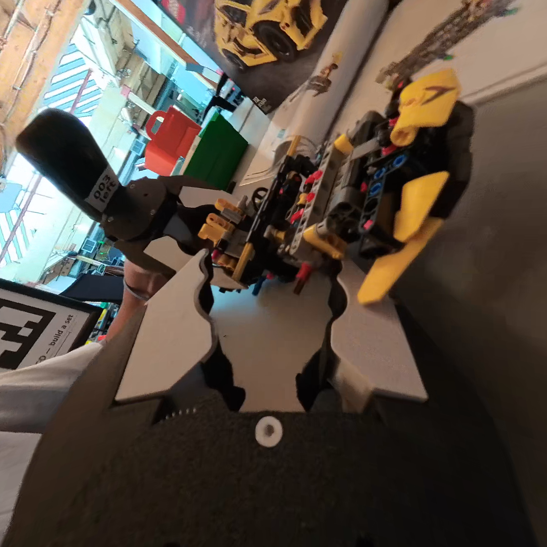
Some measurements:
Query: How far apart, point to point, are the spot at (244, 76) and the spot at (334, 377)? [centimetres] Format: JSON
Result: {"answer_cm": 59.3}
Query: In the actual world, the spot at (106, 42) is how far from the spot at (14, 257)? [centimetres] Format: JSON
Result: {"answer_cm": 467.0}
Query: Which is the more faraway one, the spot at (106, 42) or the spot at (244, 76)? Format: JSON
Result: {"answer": "spot at (106, 42)"}
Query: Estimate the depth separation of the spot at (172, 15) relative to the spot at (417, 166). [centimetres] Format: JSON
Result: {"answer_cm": 34.4}
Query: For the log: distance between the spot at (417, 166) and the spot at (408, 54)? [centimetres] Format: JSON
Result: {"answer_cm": 21.9}
